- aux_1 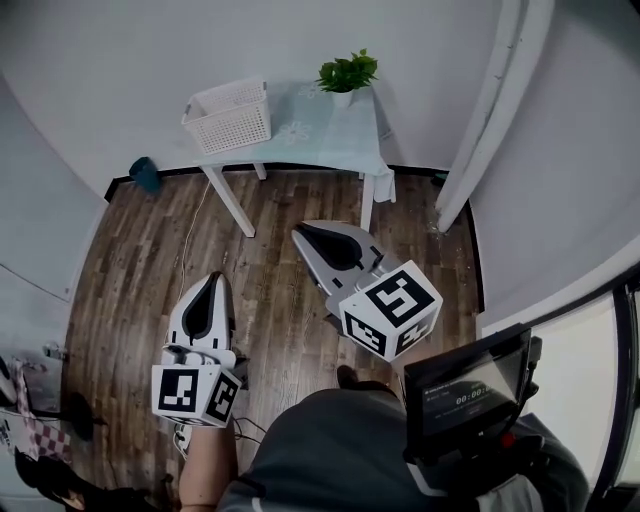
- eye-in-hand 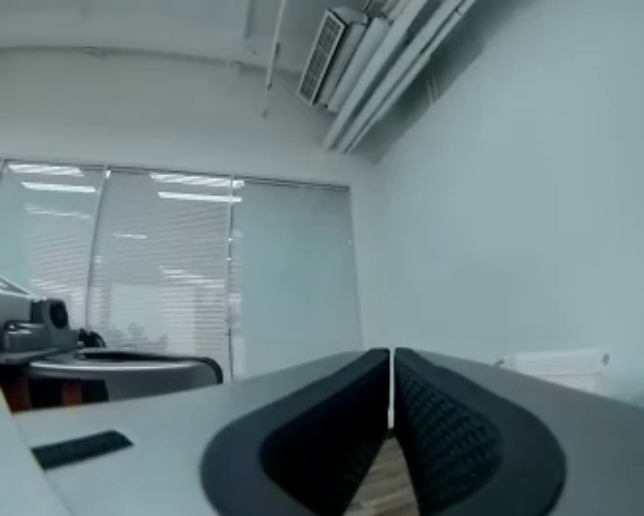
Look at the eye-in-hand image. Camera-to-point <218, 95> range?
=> around 2.58 meters
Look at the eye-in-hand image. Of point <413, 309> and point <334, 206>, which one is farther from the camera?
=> point <334, 206>
